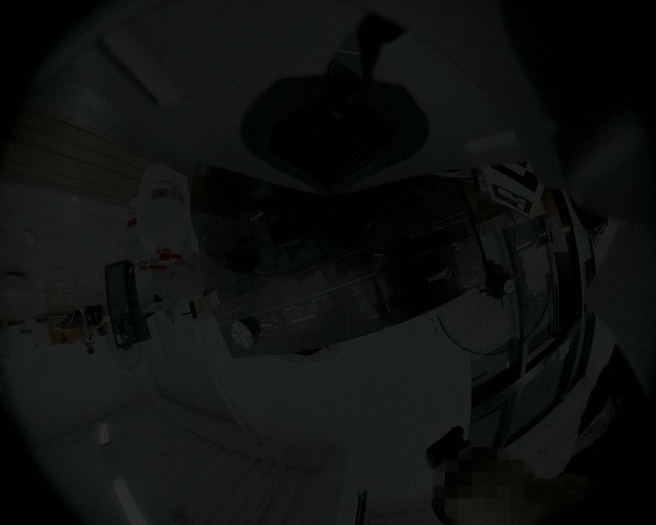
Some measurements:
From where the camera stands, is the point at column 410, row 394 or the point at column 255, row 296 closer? The point at column 255, row 296
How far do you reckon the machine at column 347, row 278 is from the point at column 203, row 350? About 74.9 in
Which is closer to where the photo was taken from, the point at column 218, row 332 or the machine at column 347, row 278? The machine at column 347, row 278
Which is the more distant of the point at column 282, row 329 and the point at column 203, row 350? The point at column 203, row 350
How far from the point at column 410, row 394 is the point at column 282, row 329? About 48.7 in
